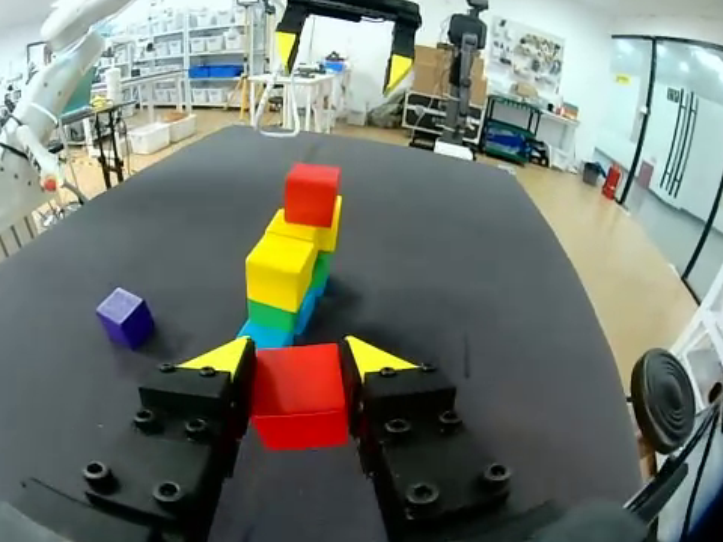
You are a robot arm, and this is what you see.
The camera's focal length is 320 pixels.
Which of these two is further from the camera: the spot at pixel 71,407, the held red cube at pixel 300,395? The spot at pixel 71,407 lies farther out.
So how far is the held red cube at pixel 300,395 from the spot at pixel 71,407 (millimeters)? I get 185 millimeters.
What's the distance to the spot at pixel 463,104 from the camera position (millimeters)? The spot at pixel 463,104 sits about 2190 millimeters away.
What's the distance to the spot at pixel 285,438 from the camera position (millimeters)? 99 millimeters, roughly.
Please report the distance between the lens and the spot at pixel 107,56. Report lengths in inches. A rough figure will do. It's about 72 inches away.
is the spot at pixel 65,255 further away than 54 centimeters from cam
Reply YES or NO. NO
